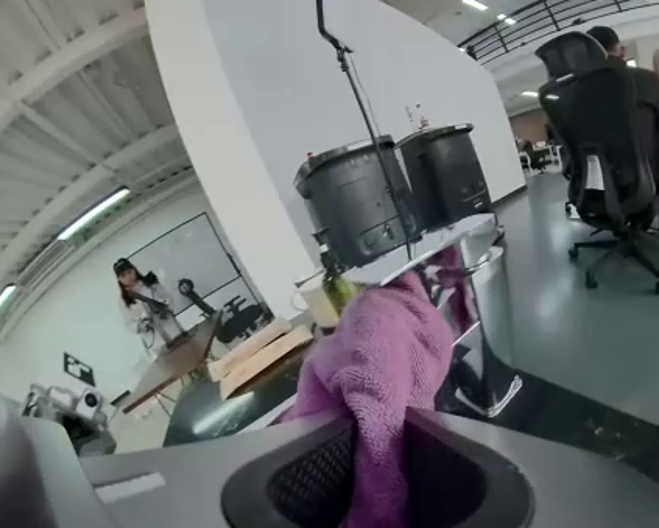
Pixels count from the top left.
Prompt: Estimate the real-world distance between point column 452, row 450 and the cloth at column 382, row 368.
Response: The 3D distance between point column 452, row 450 and the cloth at column 382, row 368 comes to 4.3 centimeters.

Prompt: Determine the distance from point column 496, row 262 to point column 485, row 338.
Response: From point column 496, row 262 to point column 485, row 338 it is 5.5 centimeters.

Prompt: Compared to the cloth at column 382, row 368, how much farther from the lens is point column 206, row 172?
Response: The depth of point column 206, row 172 exceeds that of the cloth at column 382, row 368 by 75.9 centimeters.

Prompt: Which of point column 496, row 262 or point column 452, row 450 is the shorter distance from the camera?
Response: The nearer to the camera, of point column 496, row 262 and point column 452, row 450, is point column 452, row 450.

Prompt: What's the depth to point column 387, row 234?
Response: The distance from the camera to point column 387, row 234 is 125.4 centimeters.

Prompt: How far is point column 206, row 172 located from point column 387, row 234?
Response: The distance of point column 206, row 172 from point column 387, row 234 is about 88.4 centimeters.

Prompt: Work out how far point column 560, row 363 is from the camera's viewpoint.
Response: In this image, the depth of point column 560, row 363 is roughly 54.7 centimeters.

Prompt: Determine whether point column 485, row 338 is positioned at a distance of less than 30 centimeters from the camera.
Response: Yes.

